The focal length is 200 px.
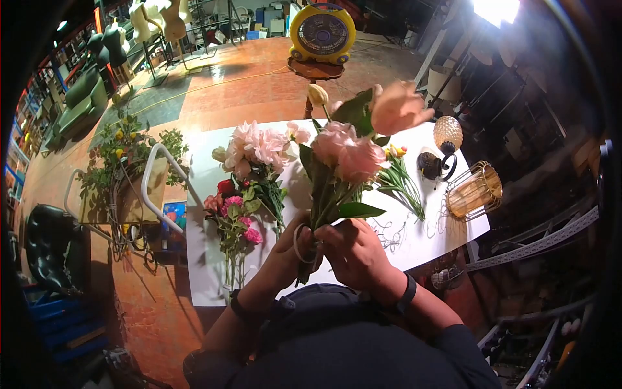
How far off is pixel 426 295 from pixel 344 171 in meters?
0.264

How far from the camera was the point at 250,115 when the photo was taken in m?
1.809

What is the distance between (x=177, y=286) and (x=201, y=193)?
1029 millimetres

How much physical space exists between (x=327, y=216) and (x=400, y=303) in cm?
18.1

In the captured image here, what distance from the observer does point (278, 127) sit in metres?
0.625

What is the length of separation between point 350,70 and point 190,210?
2.614 m

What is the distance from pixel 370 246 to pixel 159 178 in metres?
0.652

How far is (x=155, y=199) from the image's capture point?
19.44 inches

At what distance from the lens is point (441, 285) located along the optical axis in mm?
1133

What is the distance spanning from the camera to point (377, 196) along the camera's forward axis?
0.742 meters

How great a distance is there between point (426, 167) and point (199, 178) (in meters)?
0.952

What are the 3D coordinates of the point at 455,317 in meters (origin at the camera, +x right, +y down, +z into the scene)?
(0.275, 0.239, 0.244)

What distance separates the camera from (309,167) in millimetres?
255

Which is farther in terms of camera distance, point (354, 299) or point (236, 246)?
point (236, 246)

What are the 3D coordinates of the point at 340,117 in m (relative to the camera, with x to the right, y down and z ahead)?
(0.036, -0.087, 0.224)

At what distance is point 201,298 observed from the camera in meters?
0.517

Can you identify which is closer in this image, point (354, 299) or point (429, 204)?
point (354, 299)

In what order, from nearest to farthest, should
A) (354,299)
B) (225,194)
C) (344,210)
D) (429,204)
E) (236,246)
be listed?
1. (344,210)
2. (354,299)
3. (236,246)
4. (225,194)
5. (429,204)

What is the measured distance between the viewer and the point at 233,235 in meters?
0.559

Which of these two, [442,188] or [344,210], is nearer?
[344,210]

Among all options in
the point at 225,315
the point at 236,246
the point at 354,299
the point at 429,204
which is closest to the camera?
the point at 225,315

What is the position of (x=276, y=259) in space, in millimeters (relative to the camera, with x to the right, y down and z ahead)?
(-43, 89, 248)

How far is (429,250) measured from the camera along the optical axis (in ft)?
2.203
